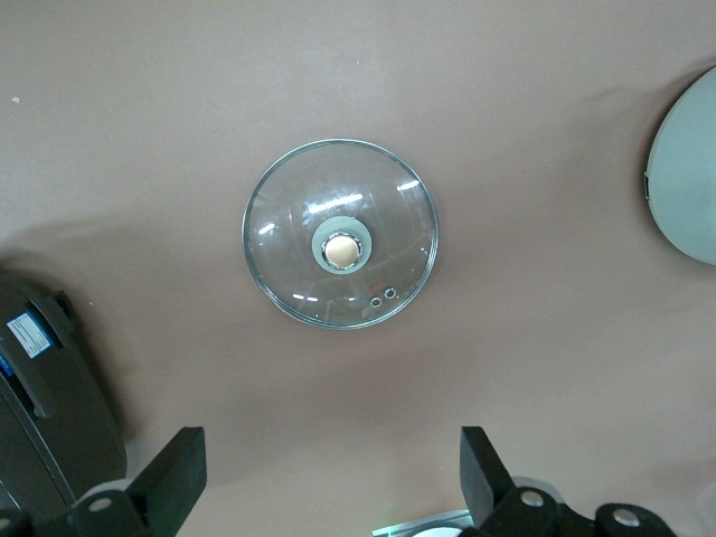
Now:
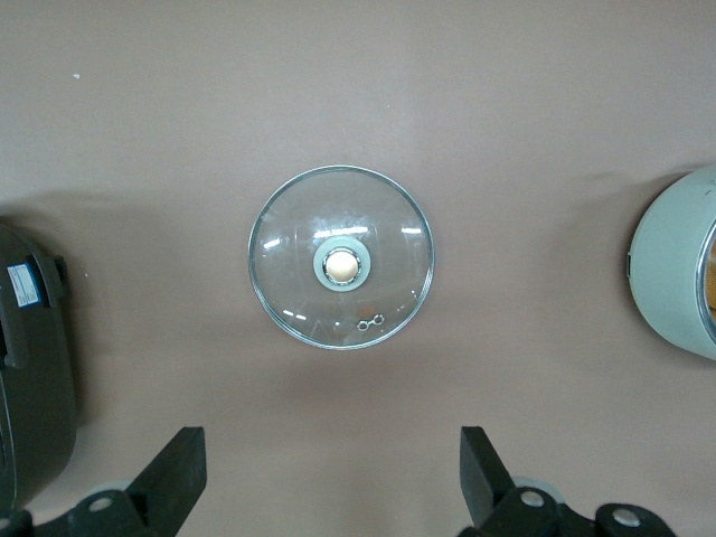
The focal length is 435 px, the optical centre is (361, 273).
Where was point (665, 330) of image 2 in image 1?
[692, 250]
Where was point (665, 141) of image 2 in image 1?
[678, 35]
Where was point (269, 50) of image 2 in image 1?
[213, 26]
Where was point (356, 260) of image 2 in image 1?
[355, 241]
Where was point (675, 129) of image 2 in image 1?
[690, 17]
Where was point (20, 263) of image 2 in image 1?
[21, 313]
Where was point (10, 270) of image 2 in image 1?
[12, 324]
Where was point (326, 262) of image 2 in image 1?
[324, 248]
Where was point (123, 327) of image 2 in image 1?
[141, 345]
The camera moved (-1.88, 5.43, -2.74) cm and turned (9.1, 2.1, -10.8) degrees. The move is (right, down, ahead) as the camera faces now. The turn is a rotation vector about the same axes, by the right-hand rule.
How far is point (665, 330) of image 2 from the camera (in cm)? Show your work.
Match in image 1: (692, 250)
Lens distortion: small
With the camera's turn undone = (692, 250) rotated by (-9.1, -2.1, 10.8) degrees = (664, 379)
Parallax in y = 379 − 330 = 49 px
Pixels from centre = 379 − 273 = 106 px
Depth = (focal length × move down − pixels from centre × move ahead) / parallax = (435 × 5.43 − 106 × (-2.74)) / 49 = (2362.05 − (-290.44)) / 49 = 2652.49 / 49 = 54.1 cm
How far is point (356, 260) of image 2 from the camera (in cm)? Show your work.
Match in image 1: (355, 241)
Lens distortion: small
With the camera's turn undone = (355, 241) rotated by (-9.1, -2.1, 10.8) degrees = (339, 308)
Parallax in y = 308 − 260 = 48 px
Pixels from centre = 308 − 273 = 35 px
Depth = (focal length × move down − pixels from centre × move ahead) / parallax = (435 × 5.43 − 35 × (-2.74)) / 48 = (2362.05 − (-95.9)) / 48 = 2457.95 / 48 = 51.2 cm
